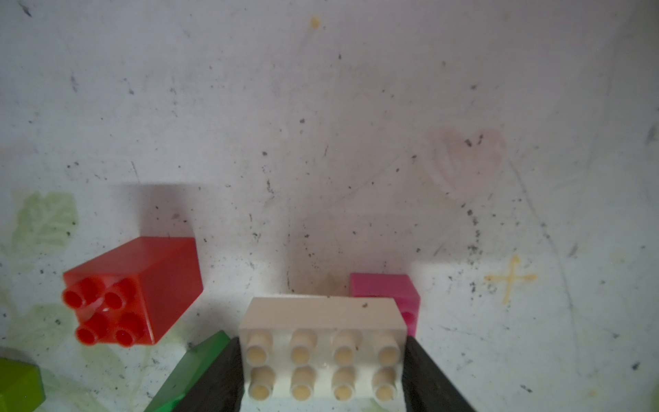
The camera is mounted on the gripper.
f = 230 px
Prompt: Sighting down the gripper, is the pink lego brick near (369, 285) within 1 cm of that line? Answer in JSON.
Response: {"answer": false}

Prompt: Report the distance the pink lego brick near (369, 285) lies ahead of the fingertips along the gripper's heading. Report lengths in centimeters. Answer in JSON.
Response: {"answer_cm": 2.8}

